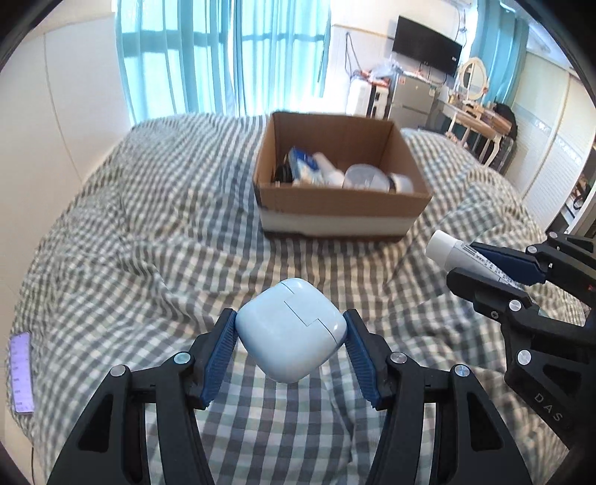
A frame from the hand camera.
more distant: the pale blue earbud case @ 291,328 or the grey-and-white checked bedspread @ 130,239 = The grey-and-white checked bedspread
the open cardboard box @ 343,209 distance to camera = 264 millimeters
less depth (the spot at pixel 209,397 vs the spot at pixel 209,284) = The spot at pixel 209,397
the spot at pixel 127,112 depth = 588 millimeters
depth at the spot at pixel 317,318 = 103 millimeters
